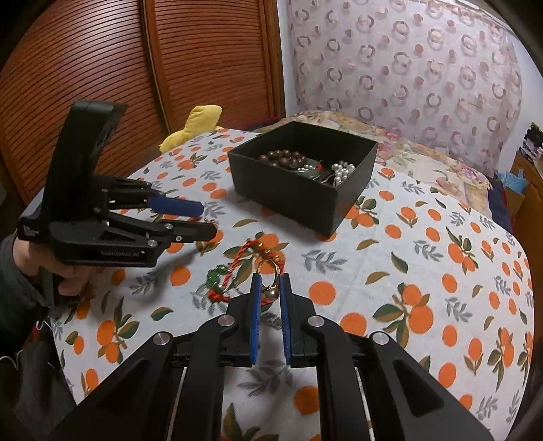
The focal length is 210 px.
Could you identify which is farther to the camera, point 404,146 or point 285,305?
point 404,146

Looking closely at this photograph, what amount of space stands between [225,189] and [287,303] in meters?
0.201

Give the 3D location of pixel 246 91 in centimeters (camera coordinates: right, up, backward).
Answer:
(-13.4, 76.9, -98.6)

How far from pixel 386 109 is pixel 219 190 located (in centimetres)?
197.5

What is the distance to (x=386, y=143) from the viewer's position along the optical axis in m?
0.979

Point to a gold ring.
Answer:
(268, 271)

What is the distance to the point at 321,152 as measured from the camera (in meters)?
0.271

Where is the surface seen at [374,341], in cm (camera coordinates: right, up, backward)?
(3.9, -4.2, -6.4)

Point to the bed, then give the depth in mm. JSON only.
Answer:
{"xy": [424, 271], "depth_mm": 153}

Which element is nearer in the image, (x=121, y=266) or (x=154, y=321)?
(x=121, y=266)

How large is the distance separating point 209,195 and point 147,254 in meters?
0.150

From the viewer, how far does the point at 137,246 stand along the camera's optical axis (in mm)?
112

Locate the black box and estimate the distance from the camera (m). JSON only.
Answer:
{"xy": [317, 200], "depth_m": 0.171}

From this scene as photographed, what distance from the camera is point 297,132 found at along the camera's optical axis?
0.906 ft

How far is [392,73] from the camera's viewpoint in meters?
1.207

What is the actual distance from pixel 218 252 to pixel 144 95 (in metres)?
0.840

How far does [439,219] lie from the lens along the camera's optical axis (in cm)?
19.5

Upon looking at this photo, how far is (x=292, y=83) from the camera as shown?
1857 millimetres

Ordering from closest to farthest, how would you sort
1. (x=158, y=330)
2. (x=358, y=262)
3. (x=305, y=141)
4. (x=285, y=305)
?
(x=285, y=305), (x=158, y=330), (x=358, y=262), (x=305, y=141)

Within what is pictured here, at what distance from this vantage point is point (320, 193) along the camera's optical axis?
0.162m
